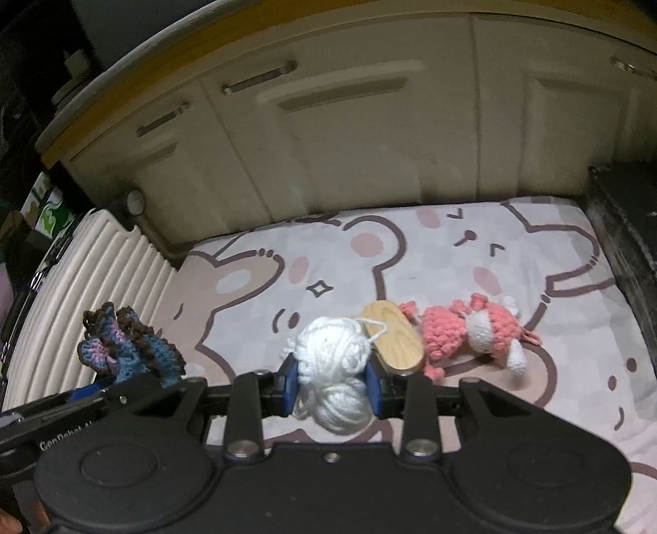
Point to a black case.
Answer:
(624, 229)

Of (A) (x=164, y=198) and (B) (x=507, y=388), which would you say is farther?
(A) (x=164, y=198)

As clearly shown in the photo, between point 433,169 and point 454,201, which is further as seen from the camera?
point 454,201

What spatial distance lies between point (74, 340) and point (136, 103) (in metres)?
0.36

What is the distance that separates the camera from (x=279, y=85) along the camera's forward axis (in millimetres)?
324

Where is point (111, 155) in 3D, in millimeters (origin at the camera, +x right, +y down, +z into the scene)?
(-394, -230, 399)

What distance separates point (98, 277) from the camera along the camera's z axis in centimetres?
37.9

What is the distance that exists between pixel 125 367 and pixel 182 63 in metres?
0.34

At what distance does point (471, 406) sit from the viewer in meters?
0.07

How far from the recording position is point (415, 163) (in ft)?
1.33

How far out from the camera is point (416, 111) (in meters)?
0.34

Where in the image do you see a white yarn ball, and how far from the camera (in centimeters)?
(335, 362), 12.6 centimeters

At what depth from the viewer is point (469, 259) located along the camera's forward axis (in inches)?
14.81

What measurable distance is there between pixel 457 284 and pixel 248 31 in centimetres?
39.0

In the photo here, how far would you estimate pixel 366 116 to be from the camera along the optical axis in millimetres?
355

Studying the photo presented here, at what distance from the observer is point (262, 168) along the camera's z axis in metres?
0.44

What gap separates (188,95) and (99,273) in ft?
0.99

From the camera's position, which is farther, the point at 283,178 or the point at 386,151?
the point at 283,178

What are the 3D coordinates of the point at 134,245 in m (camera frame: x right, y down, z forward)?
(-0.354, -0.071, 0.457)
